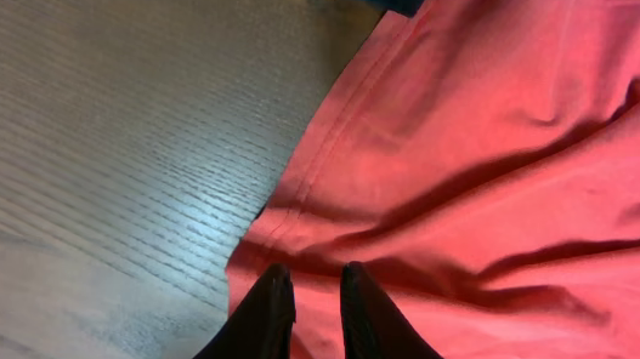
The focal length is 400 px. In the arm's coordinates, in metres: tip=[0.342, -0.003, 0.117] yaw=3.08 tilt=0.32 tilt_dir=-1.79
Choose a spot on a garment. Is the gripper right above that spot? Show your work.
Garment: at (493, 174)
Spot straight below the gripper: (304, 171)
Offset right in the picture ≈ 0.107 m
Offset up in the picture ≈ 0.000 m
Picture right, in the arm's axes = (cos(yaw), sin(yaw)) = (cos(3.08), sin(3.08)) = (-0.998, 0.062)
Picture up, in the arm's axes = (-sin(yaw), cos(yaw)) = (-0.062, -0.998)
Move = offset right × picture right + offset up × picture up = 0.107 × (-0.998, 0.062) + 0.000 × (-0.062, -0.998) = (-0.107, 0.007) m
New position = tip + move = (0.342, -0.003) + (-0.107, 0.007) = (0.235, 0.004) m
Distance to move = √((-0.107)² + 0.007²) = 0.107 m
Lined up (within 0.02 m)? 0.107 ≥ 0.02, so no
